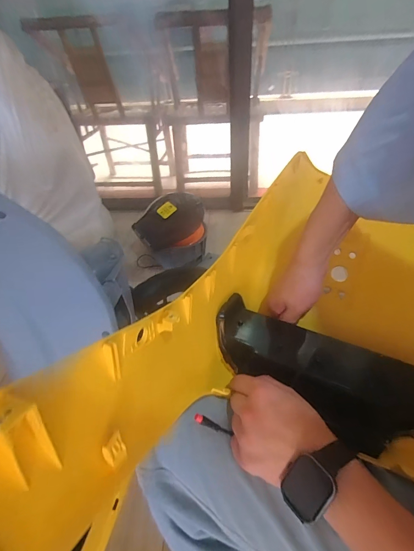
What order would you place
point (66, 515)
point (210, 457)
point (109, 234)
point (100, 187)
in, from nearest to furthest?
1. point (66, 515)
2. point (210, 457)
3. point (109, 234)
4. point (100, 187)

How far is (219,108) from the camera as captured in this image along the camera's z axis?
1.64 meters

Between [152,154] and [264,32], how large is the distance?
844mm

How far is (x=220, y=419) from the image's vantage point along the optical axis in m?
0.36

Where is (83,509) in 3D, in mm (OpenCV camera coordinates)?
(-69, 131, 174)

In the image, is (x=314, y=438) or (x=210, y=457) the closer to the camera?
(x=314, y=438)

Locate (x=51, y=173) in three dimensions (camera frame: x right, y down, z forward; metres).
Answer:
(-0.556, -0.367, 1.109)

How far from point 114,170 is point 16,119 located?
37.93 inches

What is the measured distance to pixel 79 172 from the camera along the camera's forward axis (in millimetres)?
1174

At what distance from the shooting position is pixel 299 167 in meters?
0.53

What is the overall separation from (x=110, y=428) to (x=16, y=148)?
1084 mm

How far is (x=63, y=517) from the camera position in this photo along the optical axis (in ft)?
0.54

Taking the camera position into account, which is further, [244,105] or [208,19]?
[244,105]

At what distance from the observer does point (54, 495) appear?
0.16 metres

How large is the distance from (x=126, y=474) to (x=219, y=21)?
1.45 meters

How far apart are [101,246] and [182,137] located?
4.340 feet

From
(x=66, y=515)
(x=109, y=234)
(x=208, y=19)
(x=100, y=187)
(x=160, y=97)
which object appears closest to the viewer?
(x=66, y=515)

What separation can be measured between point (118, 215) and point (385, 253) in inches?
54.41

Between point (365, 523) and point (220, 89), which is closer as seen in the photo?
point (365, 523)

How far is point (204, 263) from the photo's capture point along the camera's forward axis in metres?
1.33

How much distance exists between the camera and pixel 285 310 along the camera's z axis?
427 millimetres

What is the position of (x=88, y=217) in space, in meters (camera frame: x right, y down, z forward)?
(-0.502, -0.248, 1.312)

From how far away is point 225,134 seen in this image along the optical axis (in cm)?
174.5
